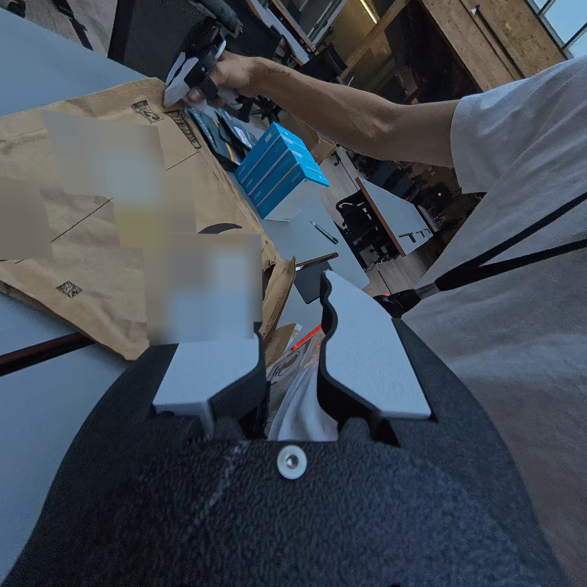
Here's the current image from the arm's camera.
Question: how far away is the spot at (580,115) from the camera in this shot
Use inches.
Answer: 10.6in, roughly.

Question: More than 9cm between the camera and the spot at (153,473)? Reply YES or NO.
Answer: NO.

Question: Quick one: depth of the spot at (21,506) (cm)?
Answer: That's 21.3cm.

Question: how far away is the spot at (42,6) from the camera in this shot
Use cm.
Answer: Close to 148.0cm.

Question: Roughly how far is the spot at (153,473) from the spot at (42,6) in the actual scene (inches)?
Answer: That's roughly 106.5in.

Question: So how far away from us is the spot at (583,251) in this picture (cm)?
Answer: Depth: 21.7cm.

